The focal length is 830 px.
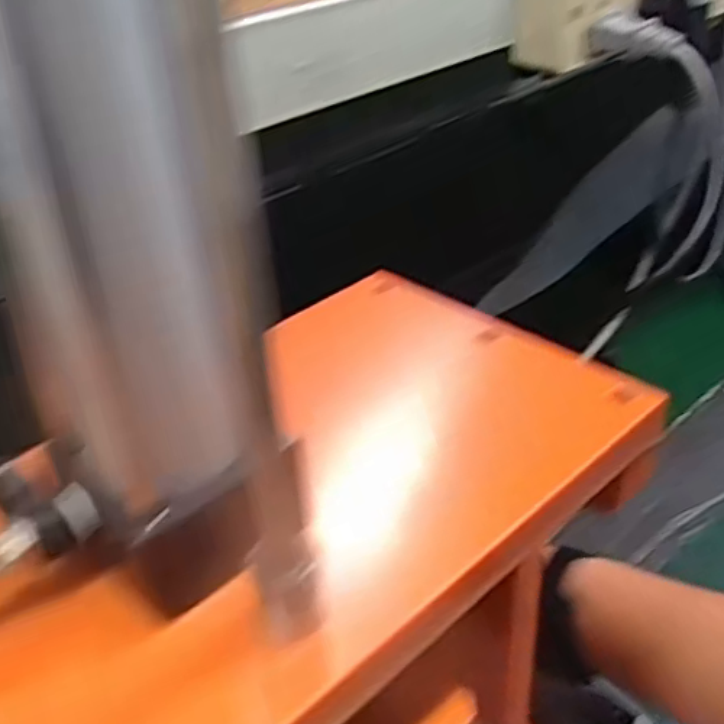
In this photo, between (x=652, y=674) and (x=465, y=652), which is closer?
(x=465, y=652)

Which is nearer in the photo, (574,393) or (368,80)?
(574,393)

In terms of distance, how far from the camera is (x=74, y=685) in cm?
17.3

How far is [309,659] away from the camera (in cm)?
17.8

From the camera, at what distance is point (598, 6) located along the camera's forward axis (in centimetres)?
40.4

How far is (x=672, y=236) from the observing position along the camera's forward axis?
0.461 metres

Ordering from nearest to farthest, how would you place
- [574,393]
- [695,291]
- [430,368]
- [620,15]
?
1. [574,393]
2. [430,368]
3. [620,15]
4. [695,291]

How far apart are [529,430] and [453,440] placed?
0.083 feet

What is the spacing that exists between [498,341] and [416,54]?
16.6 centimetres

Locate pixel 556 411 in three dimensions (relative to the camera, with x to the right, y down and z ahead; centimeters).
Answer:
(6.0, 1.5, 25.4)

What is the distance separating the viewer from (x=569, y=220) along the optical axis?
0.762m

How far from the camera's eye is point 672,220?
45.6 cm

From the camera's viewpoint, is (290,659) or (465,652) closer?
(290,659)

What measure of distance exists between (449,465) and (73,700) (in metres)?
0.137

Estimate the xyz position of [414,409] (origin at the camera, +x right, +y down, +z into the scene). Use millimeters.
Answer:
(18, 16, 279)

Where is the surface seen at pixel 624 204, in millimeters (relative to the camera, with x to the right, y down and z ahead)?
(223, -133, 709)

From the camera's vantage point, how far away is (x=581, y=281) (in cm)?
76.7

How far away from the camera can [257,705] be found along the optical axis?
0.172 meters

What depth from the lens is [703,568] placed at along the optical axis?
37.82 inches

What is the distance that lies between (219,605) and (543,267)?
2.146 ft

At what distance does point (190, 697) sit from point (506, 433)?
130 millimetres

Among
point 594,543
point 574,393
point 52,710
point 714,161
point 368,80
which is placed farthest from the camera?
point 594,543

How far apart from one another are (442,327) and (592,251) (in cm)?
50.2
